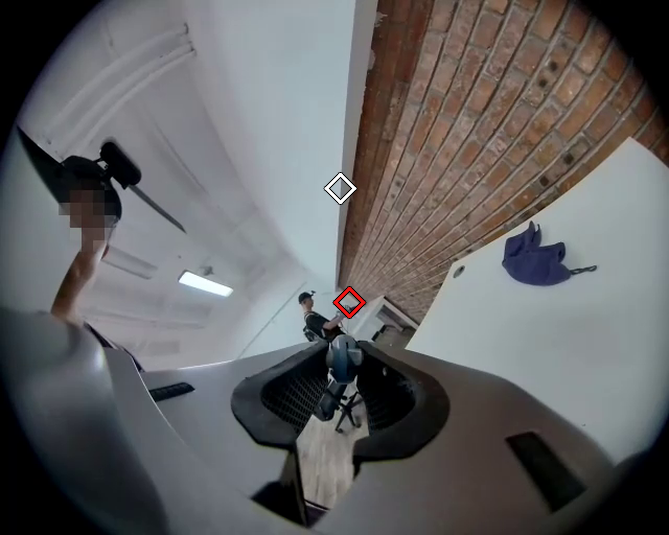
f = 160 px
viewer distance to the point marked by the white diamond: 0.7 metres.
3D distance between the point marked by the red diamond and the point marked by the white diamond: 2.9 metres.
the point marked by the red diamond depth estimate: 3.3 metres.
